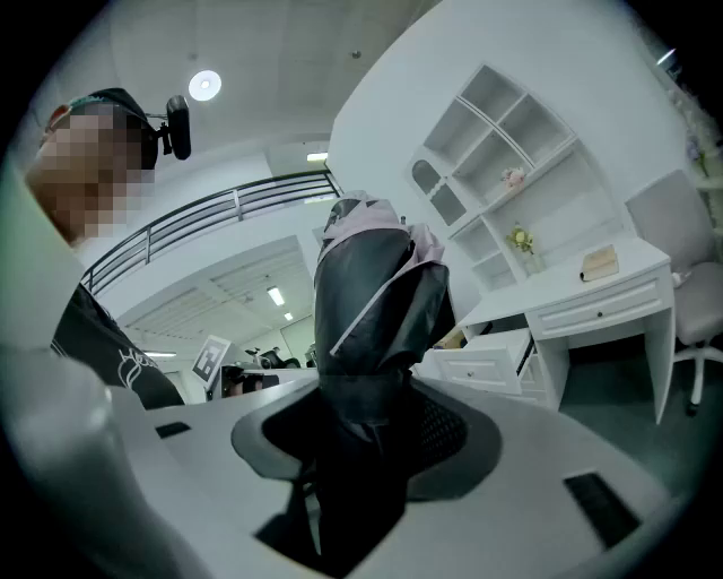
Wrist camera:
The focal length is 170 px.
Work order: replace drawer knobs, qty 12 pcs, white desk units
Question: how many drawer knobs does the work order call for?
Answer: It calls for 12 pcs.

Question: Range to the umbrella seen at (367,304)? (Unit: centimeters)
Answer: 8.5

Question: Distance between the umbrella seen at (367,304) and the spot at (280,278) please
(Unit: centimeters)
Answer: 366.6

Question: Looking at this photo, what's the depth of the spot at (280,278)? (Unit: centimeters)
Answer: 332.0

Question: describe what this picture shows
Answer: A fisheye wrist-camera view of a dark folded bundle that looks like an umbrella held upright in front of the gripper, with a person wearing a head-mounted device at left and a white desk with shelves at right.

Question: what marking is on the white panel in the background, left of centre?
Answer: It has a black-and-white square marker pattern, like a fiducial tag.

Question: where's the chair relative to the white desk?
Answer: The chair is beside the desk, to its right.

